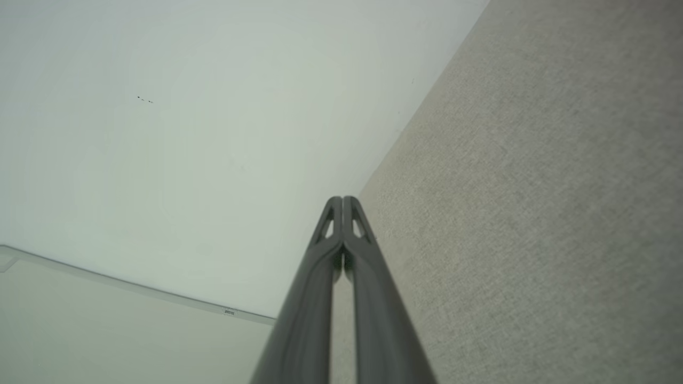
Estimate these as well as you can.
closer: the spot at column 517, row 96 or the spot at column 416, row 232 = The spot at column 517, row 96.
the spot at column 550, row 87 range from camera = 18.3 cm.
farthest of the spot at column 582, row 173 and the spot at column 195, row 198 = The spot at column 195, row 198.
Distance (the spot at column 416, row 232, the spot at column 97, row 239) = 107.9 cm.
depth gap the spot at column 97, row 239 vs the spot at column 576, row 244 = 71.4 cm.
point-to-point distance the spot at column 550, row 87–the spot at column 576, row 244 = 11.5 cm.
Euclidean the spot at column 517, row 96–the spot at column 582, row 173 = 9.2 cm.
